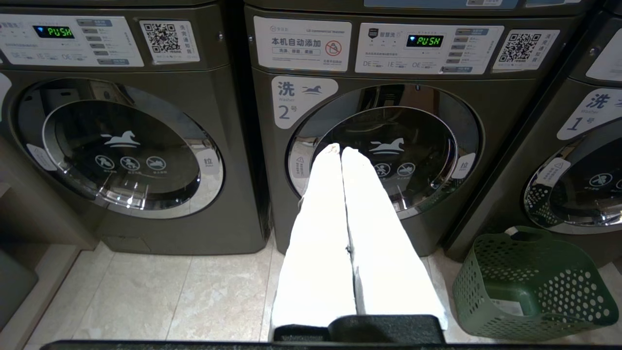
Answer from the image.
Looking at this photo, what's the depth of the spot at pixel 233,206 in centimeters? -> 111 cm
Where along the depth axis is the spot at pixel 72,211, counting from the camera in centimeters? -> 118 cm
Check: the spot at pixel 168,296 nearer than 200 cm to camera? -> Yep
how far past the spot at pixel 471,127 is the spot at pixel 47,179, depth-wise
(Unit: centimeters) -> 17 cm
